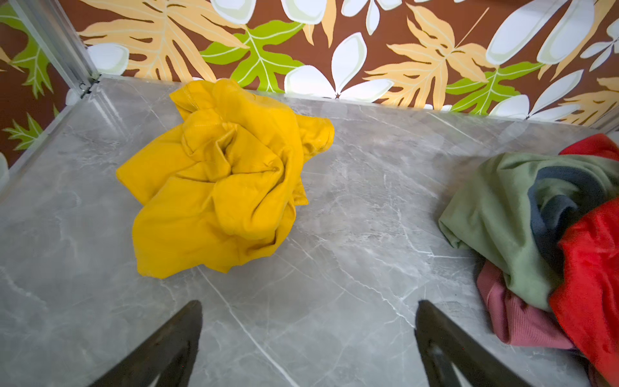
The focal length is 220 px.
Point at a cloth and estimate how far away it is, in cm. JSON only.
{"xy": [218, 181], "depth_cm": 19.6}
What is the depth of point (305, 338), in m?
0.21
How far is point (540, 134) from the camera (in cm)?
48.7
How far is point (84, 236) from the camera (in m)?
0.23
